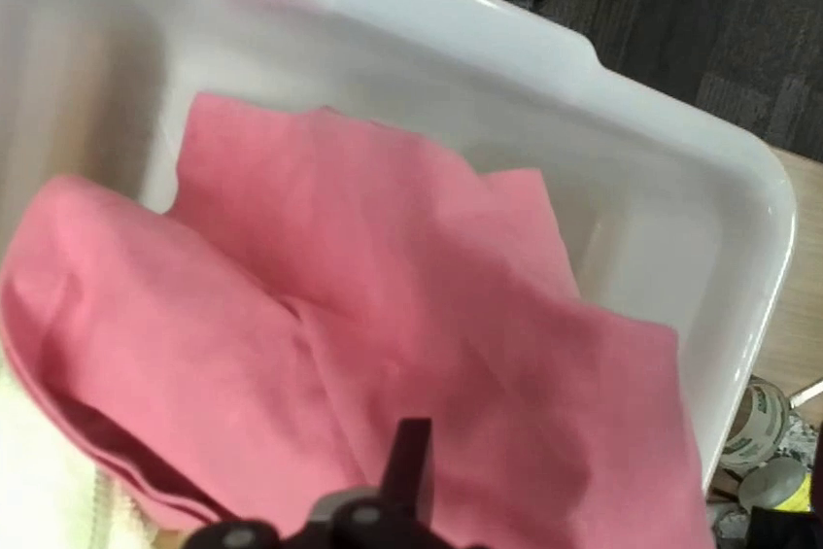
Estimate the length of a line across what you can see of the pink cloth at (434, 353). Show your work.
Actual size ≈ 18.5 cm
Endpoints: (1, 273), (680, 399)
Size in pixels = √((680 - 1)² + (399 - 273)²) = 691 px
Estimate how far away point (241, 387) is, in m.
0.199
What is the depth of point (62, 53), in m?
0.229
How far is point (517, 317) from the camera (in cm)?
15.2
